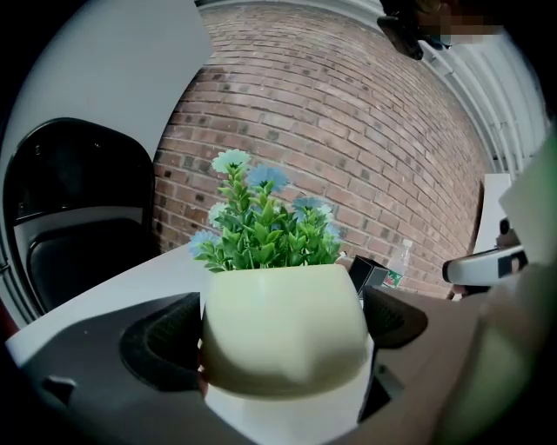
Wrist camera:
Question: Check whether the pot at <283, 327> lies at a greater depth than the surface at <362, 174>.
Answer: no

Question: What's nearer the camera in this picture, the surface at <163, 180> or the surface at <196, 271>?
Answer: surface at <196, 271>

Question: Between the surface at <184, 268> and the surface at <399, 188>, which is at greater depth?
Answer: surface at <399, 188>

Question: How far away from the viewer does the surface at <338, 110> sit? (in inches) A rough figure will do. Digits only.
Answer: 15

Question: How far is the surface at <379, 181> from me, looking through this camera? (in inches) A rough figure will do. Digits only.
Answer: 17

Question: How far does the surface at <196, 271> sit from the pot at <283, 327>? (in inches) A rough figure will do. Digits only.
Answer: 11

